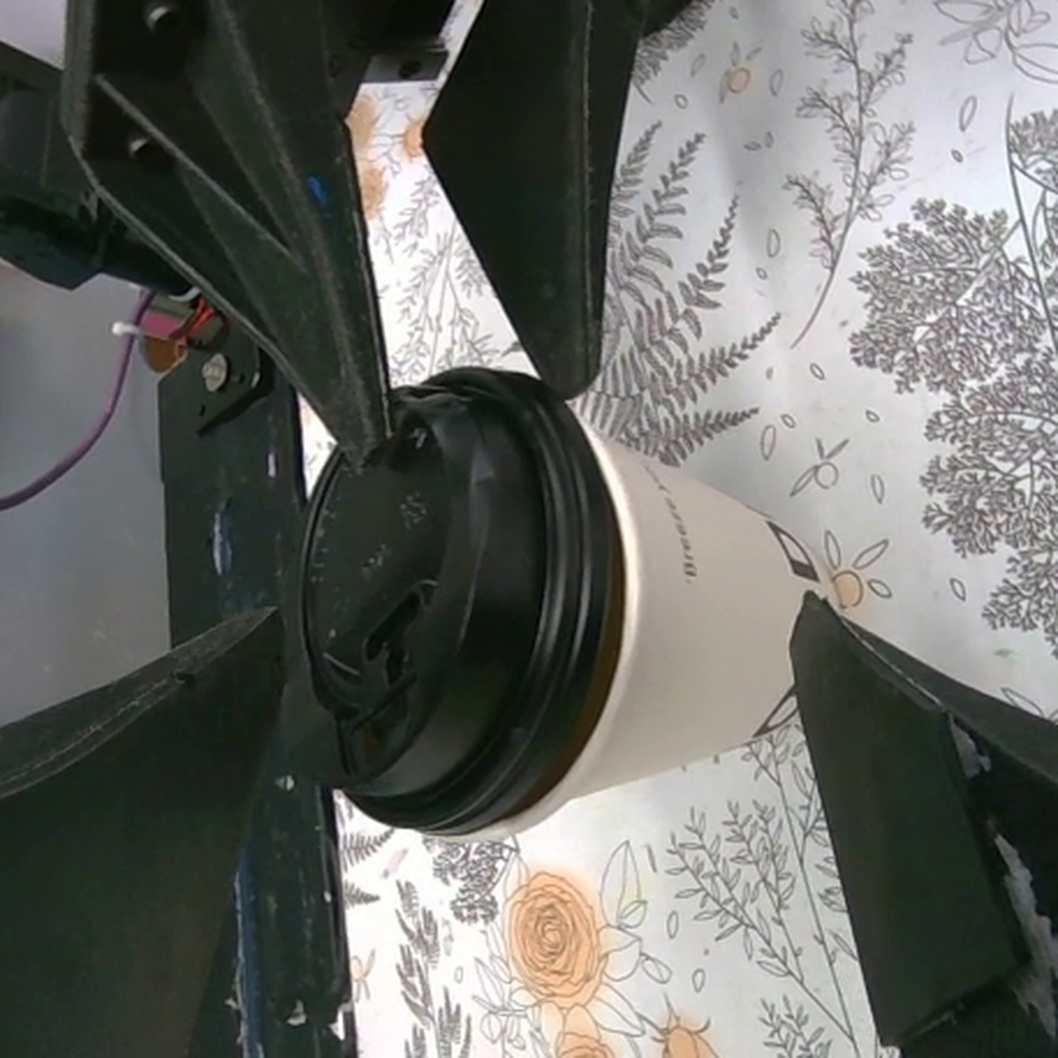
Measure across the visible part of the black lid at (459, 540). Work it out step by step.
Actual size ≈ 8.5 cm
Endpoints: (459, 371), (459, 832)
Apparent size = 832 - 371 = 461 px
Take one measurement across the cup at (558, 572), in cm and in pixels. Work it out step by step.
Actual size ≈ 7.2 cm
Endpoints: (502, 834), (589, 429)
Apparent size = sqrt((589 - 502)^2 + (834 - 429)^2) = 414 px
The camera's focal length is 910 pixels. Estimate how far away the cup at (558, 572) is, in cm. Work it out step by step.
Distance = focal length * actual size / apparent size = 910 * 7.2 / 414 = 15.8 cm
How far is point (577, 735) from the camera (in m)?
0.149
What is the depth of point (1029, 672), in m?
0.207
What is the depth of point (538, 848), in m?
0.296
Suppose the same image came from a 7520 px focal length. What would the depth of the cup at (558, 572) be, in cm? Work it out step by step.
Distance = focal length * actual size / apparent size = 7520 * 7.2 / 414 = 130.8 cm
